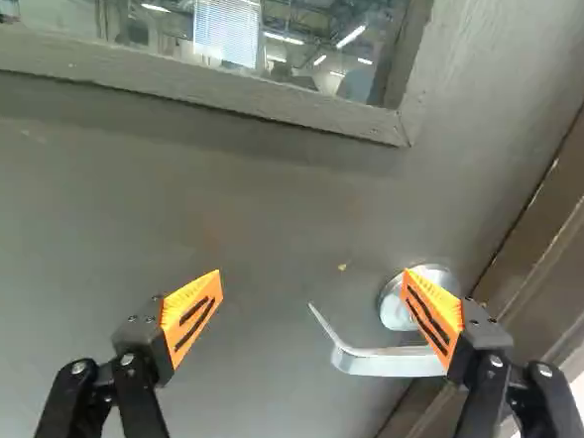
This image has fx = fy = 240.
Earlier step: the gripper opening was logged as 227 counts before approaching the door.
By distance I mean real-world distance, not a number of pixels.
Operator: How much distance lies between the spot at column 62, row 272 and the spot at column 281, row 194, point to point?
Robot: 187mm
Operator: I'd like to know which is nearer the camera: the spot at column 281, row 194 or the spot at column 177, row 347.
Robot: The spot at column 177, row 347
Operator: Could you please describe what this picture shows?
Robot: A gripper with two orange-tipped fingers is in front of a grey door that has a metal handle and a window, through which a room with ceiling lights can be seen.
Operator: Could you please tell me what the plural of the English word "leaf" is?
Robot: The plural of "leaf" is "leaves".
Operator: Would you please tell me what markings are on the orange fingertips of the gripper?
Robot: The orange fingertips have dark stripes on them.
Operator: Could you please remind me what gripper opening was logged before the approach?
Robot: The gripper opening was logged as 227 counts.
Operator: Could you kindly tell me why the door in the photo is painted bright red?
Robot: The door is actually grey, not bright red.
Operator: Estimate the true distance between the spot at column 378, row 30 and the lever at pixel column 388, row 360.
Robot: 232mm
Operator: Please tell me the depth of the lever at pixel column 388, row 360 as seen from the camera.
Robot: 168mm
